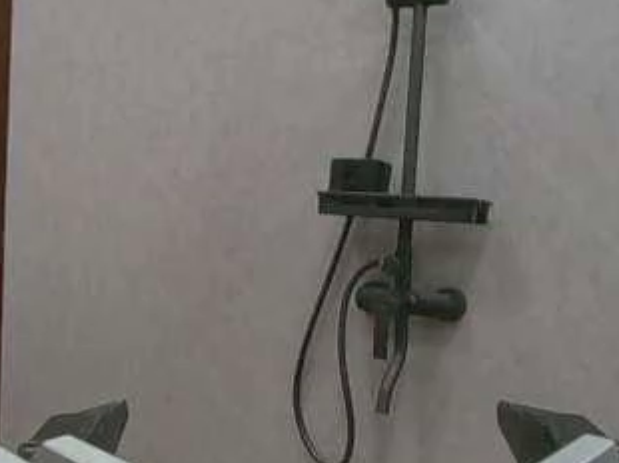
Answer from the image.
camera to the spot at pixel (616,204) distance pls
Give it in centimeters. About 125.0 cm.
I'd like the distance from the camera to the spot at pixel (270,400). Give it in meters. About 1.532 m.
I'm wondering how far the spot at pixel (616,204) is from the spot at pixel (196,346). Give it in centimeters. About 85.0 cm.
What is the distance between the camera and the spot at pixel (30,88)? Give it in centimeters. About 183.5 cm.
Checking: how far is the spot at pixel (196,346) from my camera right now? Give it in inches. About 63.5 in.
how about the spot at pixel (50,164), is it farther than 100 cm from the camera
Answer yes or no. Yes.
